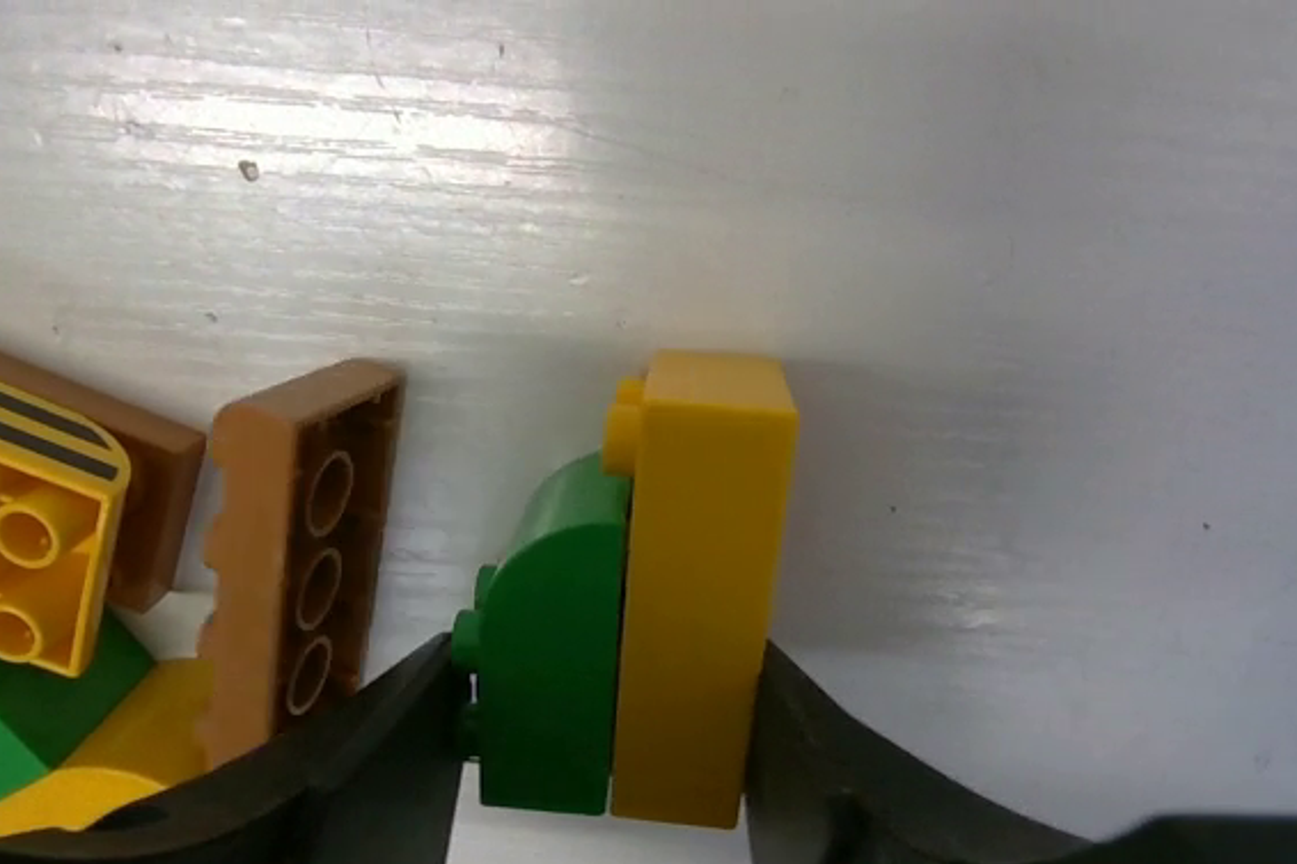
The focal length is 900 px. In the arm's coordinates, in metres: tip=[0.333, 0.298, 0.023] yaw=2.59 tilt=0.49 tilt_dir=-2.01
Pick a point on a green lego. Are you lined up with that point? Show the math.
Green lego: pixel (537, 640)
Spot straight below the gripper: (601, 659)
Gap right in the image ~ -0.007 m
Gap up in the image ~ 0.015 m
Image right, in the arm's axes = (cos(yaw), sin(yaw)) = (cos(2.59), sin(2.59)) = (-0.852, 0.524)
Image up, in the arm's axes = (-sin(yaw), cos(yaw)) = (-0.524, -0.852)
Move = gap right * image right + gap up * image up = -0.007 * (-0.852, 0.524) + 0.015 * (-0.524, -0.852) = (-0.002, -0.016) m
New position = tip + move = (0.333, 0.298) + (-0.002, -0.016) = (0.331, 0.282) m
Distance to move = sqrt((-0.002)**2 + (-0.016)**2) = 0.016 m
Lined up (within 0.02 m)? 0.016 < 0.02, so yes
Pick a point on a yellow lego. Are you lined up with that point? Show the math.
Yellow lego: pixel (3, 482)
Spot straight below the gripper: (601, 659)
Gap right in the image ~ -0.077 m
Gap up in the image ~ 0.036 m
Image right, in the arm's axes = (cos(yaw), sin(yaw)) = (cos(2.59), sin(2.59)) = (-0.852, 0.524)
Image up, in the arm's axes = (-sin(yaw), cos(yaw)) = (-0.524, -0.852)
Move = gap right * image right + gap up * image up = -0.077 * (-0.852, 0.524) + 0.036 * (-0.524, -0.852) = (0.047, -0.071) m
New position = tip + move = (0.333, 0.298) + (0.047, -0.071) = (0.380, 0.227) m
Distance to move = sqrt(0.047**2 + (-0.071)**2) = 0.085 m
Lined up (within 0.02 m)? 0.085 >= 0.02, so no
